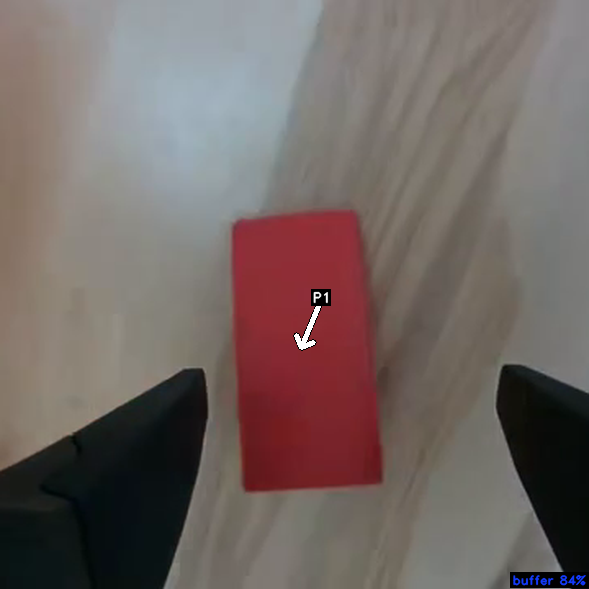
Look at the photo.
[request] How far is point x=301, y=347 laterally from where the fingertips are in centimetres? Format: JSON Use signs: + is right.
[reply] {"right_cm": -1}
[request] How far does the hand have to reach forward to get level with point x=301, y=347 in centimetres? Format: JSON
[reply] {"estimate_cm": 1}
